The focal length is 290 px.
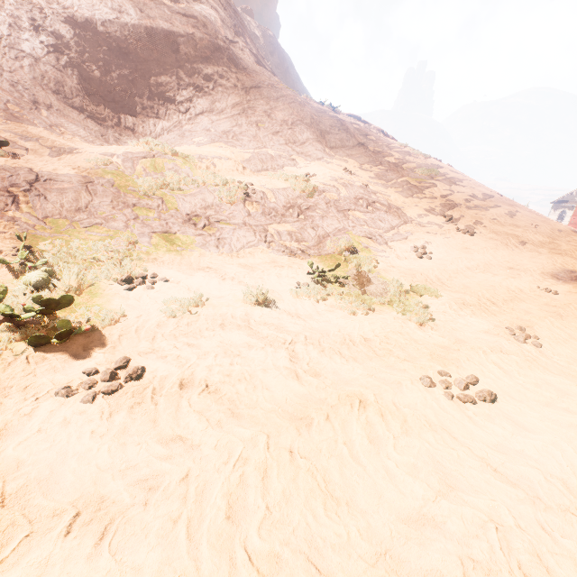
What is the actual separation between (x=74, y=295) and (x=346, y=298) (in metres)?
4.93

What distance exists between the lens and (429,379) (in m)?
3.68

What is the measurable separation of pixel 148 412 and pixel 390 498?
2.21 meters

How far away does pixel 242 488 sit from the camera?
2184mm

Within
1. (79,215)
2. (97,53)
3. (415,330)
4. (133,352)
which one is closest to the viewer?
(133,352)

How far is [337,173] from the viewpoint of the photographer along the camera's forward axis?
11.7 metres

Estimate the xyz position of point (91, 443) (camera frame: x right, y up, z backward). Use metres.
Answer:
(-1.60, -1.25, -2.34)

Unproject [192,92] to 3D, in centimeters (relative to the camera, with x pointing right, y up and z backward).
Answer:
(-470, 960, -1412)

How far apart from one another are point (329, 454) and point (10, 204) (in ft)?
26.2

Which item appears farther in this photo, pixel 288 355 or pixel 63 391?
pixel 288 355

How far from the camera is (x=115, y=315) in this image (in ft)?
14.1

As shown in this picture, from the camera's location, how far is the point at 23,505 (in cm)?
190

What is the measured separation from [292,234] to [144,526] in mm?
7379

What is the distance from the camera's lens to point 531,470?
2.64 meters

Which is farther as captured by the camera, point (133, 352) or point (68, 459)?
point (133, 352)

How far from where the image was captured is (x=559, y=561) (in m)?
1.98

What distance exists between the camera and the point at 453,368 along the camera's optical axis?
4133 mm

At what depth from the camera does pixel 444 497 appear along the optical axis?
2.33m

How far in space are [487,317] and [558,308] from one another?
85.5 inches

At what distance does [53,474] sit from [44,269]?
3904 millimetres

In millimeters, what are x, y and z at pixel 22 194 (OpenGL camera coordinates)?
(-5905, 2088, -6395)

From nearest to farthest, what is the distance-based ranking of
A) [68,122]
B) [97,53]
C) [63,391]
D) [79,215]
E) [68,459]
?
[68,459], [63,391], [79,215], [68,122], [97,53]

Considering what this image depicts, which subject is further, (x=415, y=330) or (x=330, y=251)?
(x=330, y=251)
